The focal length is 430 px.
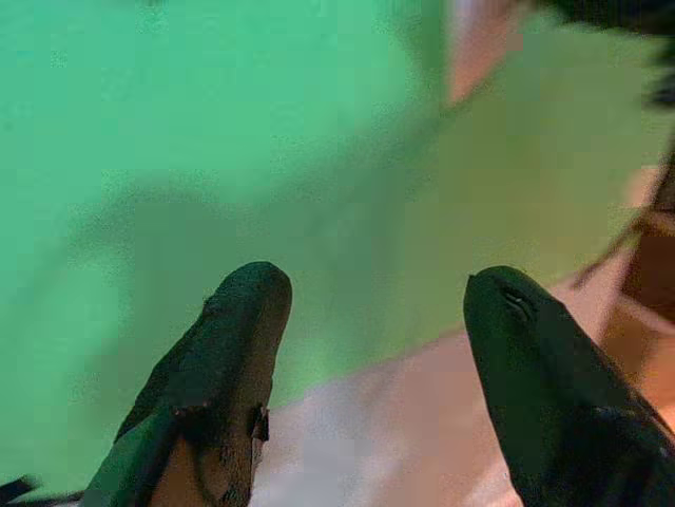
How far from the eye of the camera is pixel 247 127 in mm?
190

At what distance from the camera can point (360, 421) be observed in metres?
0.352

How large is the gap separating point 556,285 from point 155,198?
346mm

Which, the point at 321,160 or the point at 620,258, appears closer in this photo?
the point at 321,160

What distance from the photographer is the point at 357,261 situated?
258 millimetres

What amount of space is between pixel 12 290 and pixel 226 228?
9.3 cm

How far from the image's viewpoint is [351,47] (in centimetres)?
19.2

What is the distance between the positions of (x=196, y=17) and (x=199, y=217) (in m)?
0.084

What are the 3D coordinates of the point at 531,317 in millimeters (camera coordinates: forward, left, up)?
(74, -33, -11)

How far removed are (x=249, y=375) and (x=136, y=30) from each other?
146 mm

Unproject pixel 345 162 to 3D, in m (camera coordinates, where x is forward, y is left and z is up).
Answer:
(0.221, -0.003, 0.048)

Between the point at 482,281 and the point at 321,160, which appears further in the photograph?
the point at 321,160

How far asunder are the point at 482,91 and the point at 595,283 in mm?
283

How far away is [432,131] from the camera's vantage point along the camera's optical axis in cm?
23.4

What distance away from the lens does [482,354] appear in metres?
0.089

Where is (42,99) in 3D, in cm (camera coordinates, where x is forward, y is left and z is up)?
(15.3, 10.7, 5.6)

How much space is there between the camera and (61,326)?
0.199 meters

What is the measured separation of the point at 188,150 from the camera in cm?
18.4

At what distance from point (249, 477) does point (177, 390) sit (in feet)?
0.081

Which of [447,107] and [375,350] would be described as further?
[375,350]

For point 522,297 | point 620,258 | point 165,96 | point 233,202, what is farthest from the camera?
point 620,258

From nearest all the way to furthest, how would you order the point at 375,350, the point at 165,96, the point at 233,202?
the point at 165,96 < the point at 233,202 < the point at 375,350

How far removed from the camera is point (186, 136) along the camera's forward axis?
181 millimetres
